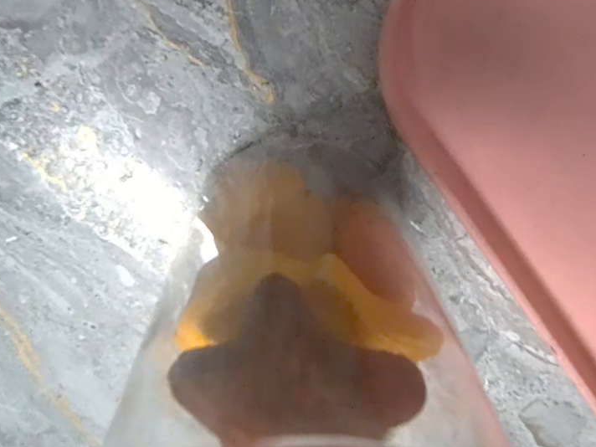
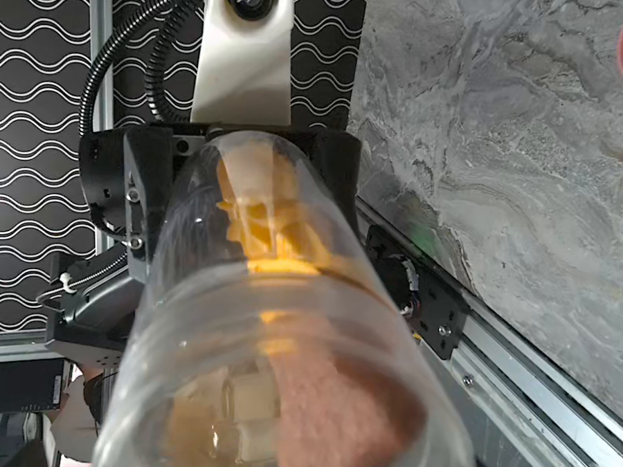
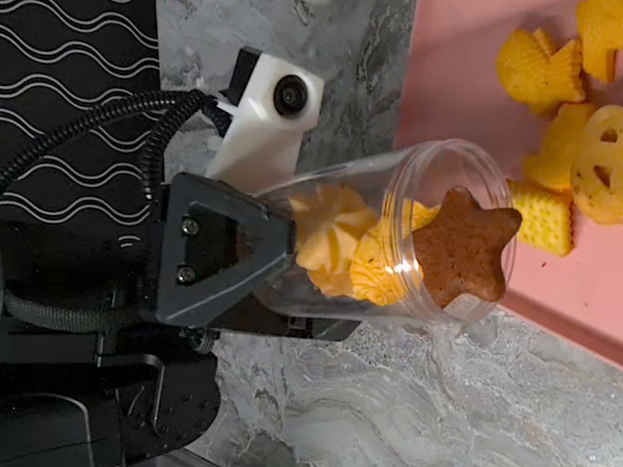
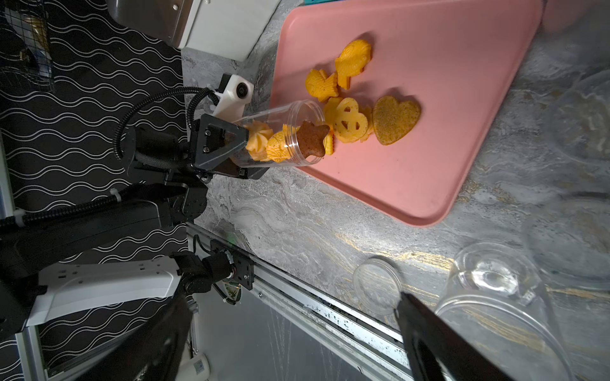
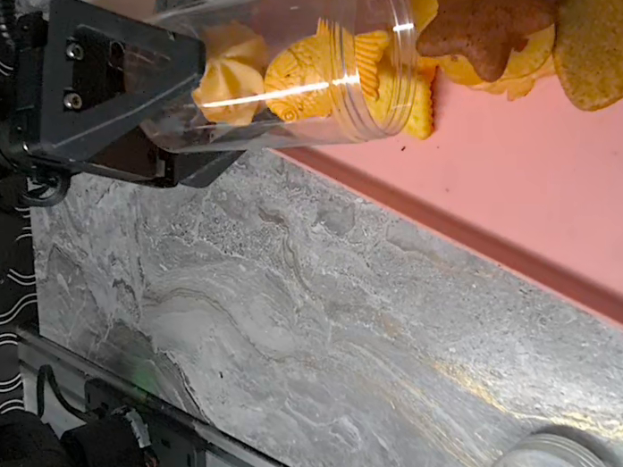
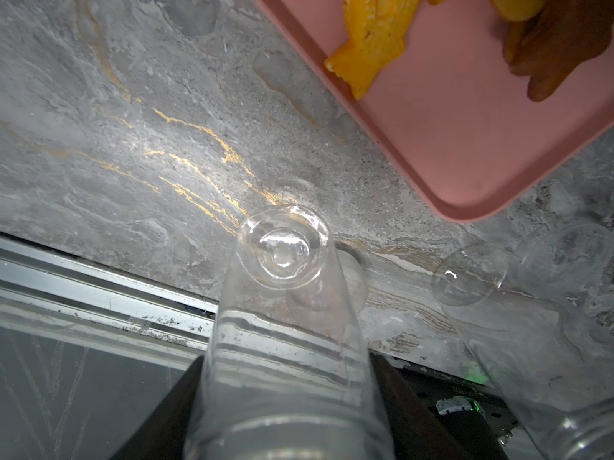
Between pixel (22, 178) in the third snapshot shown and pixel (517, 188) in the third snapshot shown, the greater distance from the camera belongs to pixel (22, 178) in the third snapshot shown.
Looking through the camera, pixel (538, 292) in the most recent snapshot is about 24.3 centimetres away.
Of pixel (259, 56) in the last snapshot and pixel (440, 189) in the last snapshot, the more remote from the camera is pixel (440, 189) in the last snapshot.
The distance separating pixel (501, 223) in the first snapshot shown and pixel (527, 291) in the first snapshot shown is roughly 2.0 centimetres.
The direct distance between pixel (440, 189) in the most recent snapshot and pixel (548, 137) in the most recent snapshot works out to 7.0 centimetres.
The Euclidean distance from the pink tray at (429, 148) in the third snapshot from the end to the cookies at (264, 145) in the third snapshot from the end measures 18.4 centimetres.
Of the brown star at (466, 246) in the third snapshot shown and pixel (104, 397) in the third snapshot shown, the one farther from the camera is pixel (104, 397) in the third snapshot shown.
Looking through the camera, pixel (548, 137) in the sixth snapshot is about 17.4 centimetres away.
